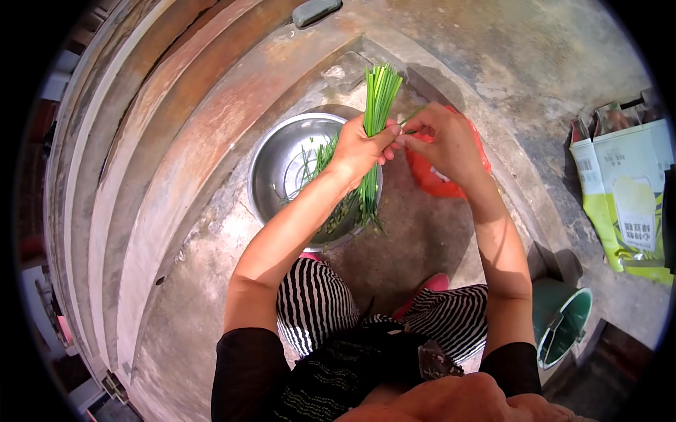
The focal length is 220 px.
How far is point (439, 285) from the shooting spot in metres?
0.63

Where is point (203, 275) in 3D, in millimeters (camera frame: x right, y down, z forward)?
(-595, 223, 715)

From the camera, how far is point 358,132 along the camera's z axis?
26.3 cm

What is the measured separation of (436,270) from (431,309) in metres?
0.28

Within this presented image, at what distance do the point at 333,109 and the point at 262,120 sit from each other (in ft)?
0.74

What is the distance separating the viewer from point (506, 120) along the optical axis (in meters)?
0.48

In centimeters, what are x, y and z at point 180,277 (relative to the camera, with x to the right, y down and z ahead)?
(-75.7, 25.6, 72.7)

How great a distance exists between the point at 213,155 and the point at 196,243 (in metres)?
0.38

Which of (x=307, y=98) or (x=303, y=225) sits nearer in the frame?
(x=303, y=225)

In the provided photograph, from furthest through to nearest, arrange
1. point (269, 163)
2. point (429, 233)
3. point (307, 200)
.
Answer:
point (429, 233), point (269, 163), point (307, 200)

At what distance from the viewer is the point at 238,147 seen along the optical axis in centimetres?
58.0

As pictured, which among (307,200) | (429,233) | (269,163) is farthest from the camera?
(429,233)

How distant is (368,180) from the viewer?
1.055 ft

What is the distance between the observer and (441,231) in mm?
641

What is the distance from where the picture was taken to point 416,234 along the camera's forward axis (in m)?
0.65

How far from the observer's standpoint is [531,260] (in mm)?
618

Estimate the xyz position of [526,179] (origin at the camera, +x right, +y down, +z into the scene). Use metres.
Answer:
(0.566, -0.129, 0.515)

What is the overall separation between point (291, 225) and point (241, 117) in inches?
19.53

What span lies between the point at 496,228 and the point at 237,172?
737 millimetres

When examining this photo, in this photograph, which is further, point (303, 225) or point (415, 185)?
point (415, 185)

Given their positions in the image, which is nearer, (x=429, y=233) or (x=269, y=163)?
(x=269, y=163)

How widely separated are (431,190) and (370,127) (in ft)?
1.22

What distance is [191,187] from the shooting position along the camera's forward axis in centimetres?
56.8
